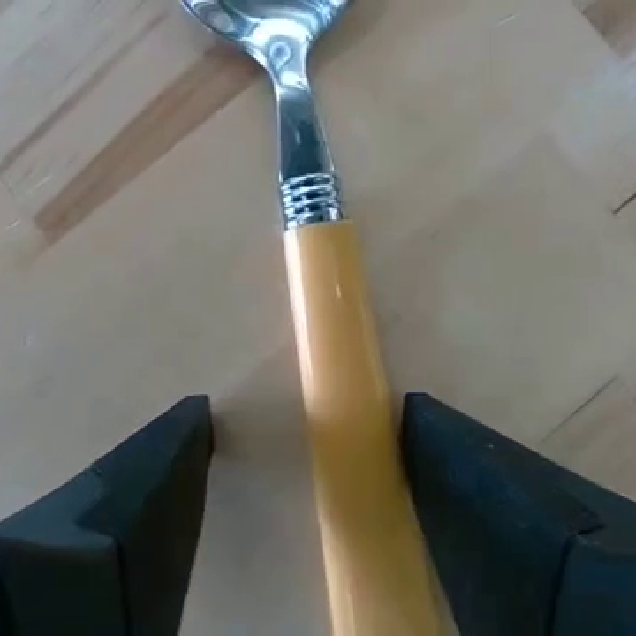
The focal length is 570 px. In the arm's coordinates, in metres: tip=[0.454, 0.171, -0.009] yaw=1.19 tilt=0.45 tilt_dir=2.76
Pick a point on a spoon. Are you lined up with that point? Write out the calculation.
Spoon: at (320, 265)
Going straight down, the gripper lands at: (312, 422)
Error right in the picture ≈ 0.000 m
Error up in the picture ≈ 0.028 m
Picture right, in the arm's axes = (cos(yaw), sin(yaw)) = (cos(1.19), sin(1.19)) = (0.372, 0.928)
Picture up, in the arm's axes = (-sin(yaw), cos(yaw)) = (-0.928, 0.372)
Move = error right × picture right + error up × picture up = 0.000 × (0.372, 0.928) + 0.028 × (-0.928, 0.372) = (-0.026, 0.010) m
Target = tip + move = (0.454, 0.171) + (-0.026, 0.010) = (0.428, 0.181) m
Length of the move = √((-0.026)² + 0.010²) = 0.028 m
Lined up (within 0.02 m)? 0.028 ≥ 0.02, so no
